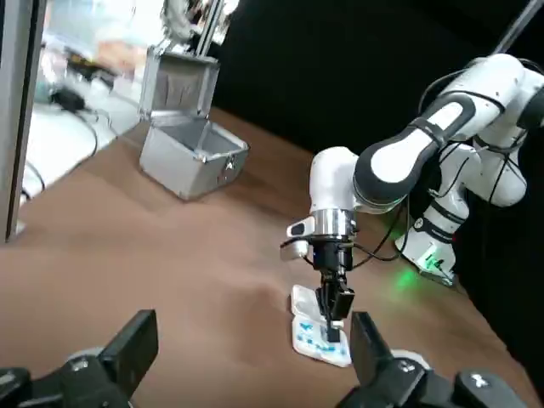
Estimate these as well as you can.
Measured from the camera, pixel (266, 36) is 1441 mm away.
The range from the camera to pixel (456, 258) is 1096 mm.
The range from the camera to the box at (321, 339) is 605 mm.
The front-to-back separation from pixel (484, 351) back to pixel (475, 275) is 223 mm.
Pixel (337, 390) sits 532 mm from the camera.
Pixel (393, 41) has a depth from the camera of 1397 mm.
